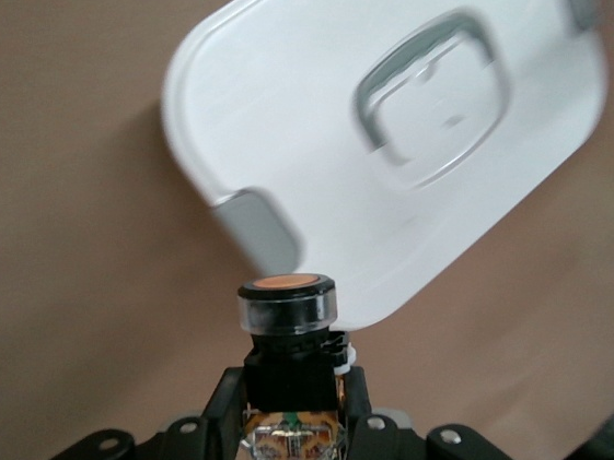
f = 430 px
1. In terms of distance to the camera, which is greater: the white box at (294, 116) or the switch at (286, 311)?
the white box
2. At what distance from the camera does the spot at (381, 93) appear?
~11.7 in
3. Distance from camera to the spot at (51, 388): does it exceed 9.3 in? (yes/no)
yes
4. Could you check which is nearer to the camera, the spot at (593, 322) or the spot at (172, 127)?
the spot at (172, 127)
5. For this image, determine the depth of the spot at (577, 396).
~27.3 in
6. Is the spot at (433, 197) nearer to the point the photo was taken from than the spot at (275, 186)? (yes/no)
no
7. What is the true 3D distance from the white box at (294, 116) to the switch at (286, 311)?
~6.5 in
